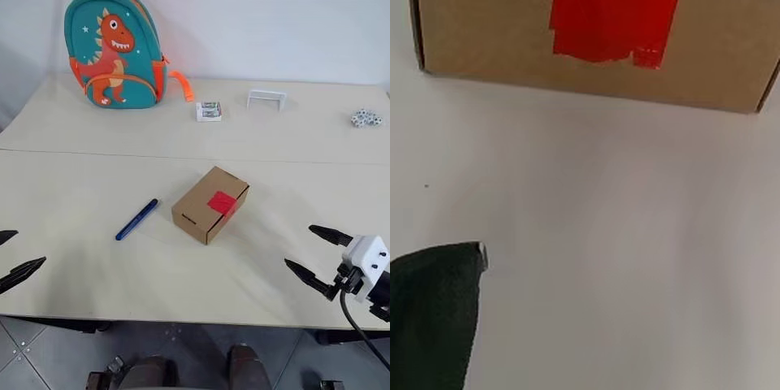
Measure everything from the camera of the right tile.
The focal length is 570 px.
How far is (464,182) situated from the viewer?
0.210 m

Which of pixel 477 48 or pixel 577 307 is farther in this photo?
pixel 477 48

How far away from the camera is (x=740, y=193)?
0.228 m

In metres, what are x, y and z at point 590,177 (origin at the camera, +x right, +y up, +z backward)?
(0.002, 0.007, -0.221)

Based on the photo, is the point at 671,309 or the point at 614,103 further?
the point at 614,103

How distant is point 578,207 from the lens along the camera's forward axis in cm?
21.0

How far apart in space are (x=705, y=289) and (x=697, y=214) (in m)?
0.036

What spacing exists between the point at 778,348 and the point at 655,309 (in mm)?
42

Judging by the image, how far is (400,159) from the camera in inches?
8.50

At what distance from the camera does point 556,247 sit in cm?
19.5

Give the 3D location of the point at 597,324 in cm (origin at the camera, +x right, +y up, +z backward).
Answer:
(0.4, -4.0, -17.6)

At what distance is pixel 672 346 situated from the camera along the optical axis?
6.82 inches

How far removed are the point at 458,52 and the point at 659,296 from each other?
0.424 ft

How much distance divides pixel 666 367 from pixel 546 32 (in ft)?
0.457

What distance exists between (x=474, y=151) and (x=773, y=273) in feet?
0.394

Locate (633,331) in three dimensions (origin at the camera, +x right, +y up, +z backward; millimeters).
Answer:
(15, -42, -176)

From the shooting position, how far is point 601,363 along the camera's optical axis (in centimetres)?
16.7

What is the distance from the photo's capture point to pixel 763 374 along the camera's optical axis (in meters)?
0.168

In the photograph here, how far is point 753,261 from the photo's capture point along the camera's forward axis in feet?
0.660

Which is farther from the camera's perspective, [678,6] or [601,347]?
[678,6]
